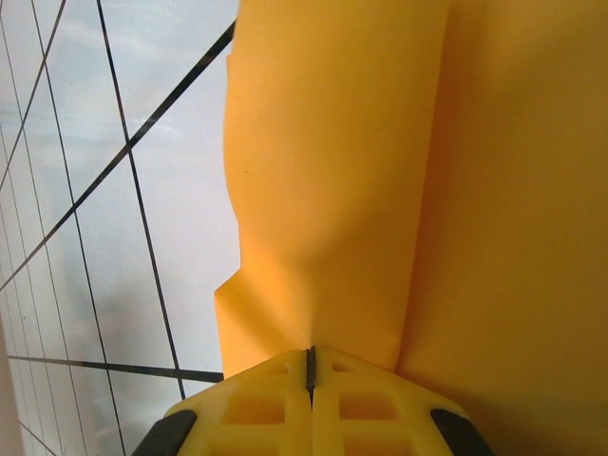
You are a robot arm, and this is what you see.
How much farther from the camera is the surface at (99, 93) than the surface at (197, 297), in m? Round it. Number only. 0.04
Please determine whether the surface at (252, 68) is closer to the camera than the surface at (515, 340). no
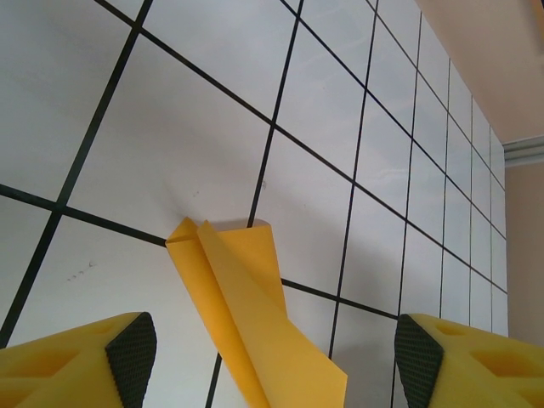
How much farther from the camera is the surface at (538, 245) than the surface at (23, 150), in m? Round it. Number only. 0.50
Please determine whether the surface at (144, 167) is closer to the camera than the surface at (267, 293). yes
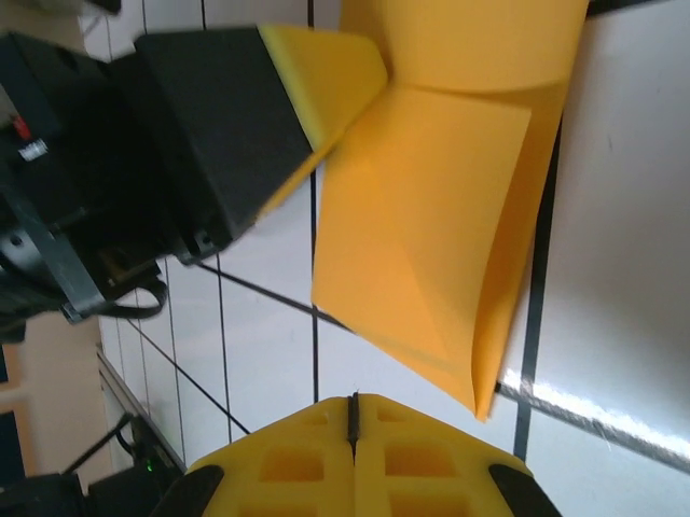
How much farther from the camera is the surface at (240, 250) than the surface at (617, 274), in m? Round it. Number only. 0.14
Please determine whether the surface at (421, 337) is closer to the camera than the surface at (191, 189). no
